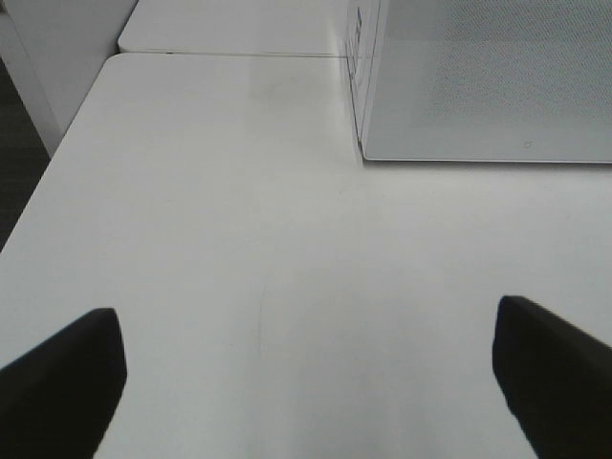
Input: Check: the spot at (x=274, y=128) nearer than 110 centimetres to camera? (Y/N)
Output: Y.
